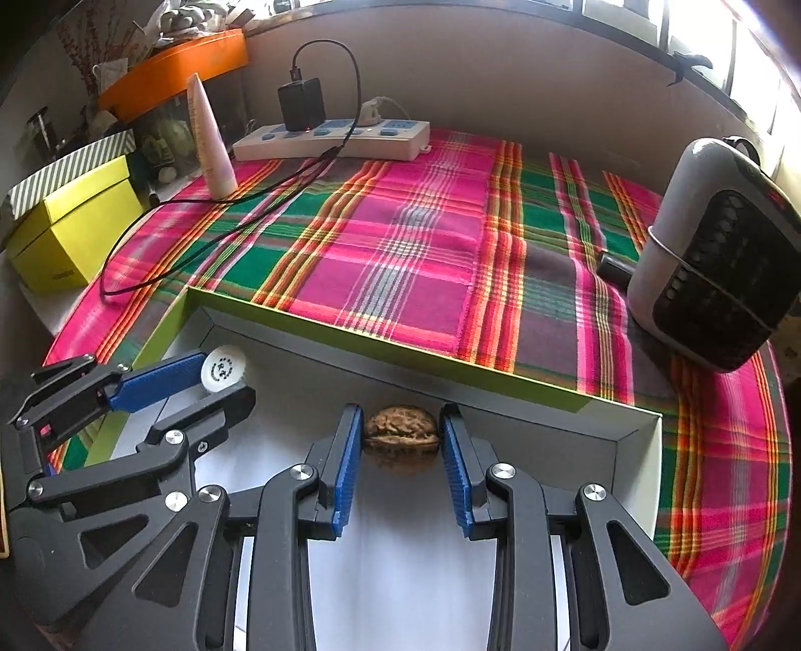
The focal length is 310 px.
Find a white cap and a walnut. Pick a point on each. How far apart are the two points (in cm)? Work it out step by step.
White cap: pixel (224, 367), depth ~ 13.0 cm
Walnut: pixel (401, 437), depth ~ 10.6 cm
Gap in the image plane ~ 8.7 cm
Depth gap = 13.0 - 10.6 = 2.4 cm
Straight-line distance = sqrt(gap in the image plane**2 + depth gap**2) = sqrt(8.7**2 + 2.4**2) = 9.0 cm
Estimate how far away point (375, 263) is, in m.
0.19
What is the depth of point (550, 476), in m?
0.11
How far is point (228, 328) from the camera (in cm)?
16.3
